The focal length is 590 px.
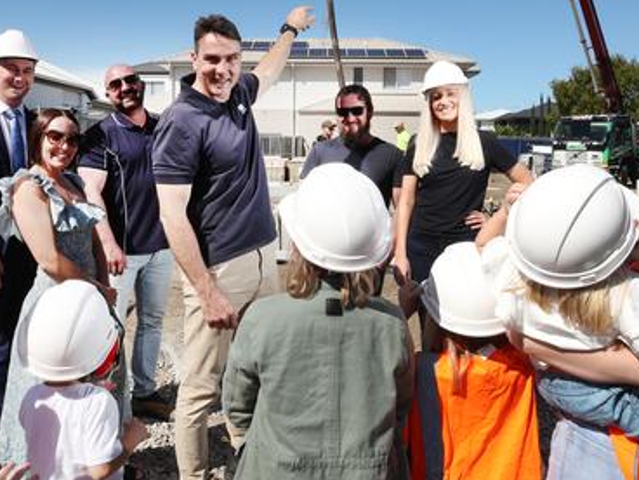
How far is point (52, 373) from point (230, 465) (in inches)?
58.8

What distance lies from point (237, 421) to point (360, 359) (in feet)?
1.53

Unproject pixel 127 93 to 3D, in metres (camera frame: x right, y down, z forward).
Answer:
(-1.30, -0.99, 3.84)

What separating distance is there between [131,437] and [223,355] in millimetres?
766

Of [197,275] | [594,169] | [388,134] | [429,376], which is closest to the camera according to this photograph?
[594,169]

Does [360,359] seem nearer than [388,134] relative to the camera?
Yes

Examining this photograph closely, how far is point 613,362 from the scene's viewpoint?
5.34 ft

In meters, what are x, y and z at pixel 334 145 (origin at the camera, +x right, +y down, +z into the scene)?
(0.10, -0.71, 4.46)

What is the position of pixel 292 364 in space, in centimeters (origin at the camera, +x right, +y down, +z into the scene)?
(-8, 36, 172)

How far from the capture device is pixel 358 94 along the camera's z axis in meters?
4.36

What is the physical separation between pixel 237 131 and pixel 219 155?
0.49 ft

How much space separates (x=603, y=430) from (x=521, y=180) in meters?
1.79

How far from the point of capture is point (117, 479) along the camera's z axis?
1953 millimetres

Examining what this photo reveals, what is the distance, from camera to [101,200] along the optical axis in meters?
3.70

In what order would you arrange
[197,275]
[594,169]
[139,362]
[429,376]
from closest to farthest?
[594,169] < [429,376] < [197,275] < [139,362]

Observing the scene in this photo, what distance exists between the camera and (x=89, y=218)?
2.74m

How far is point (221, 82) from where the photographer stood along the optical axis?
8.61ft

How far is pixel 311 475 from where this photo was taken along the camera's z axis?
5.70ft

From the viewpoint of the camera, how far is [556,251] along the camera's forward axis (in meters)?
1.57

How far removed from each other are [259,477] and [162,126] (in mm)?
1531

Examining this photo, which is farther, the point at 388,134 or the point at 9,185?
the point at 388,134

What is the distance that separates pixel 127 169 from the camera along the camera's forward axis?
3.75m

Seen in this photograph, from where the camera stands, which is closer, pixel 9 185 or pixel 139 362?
pixel 9 185
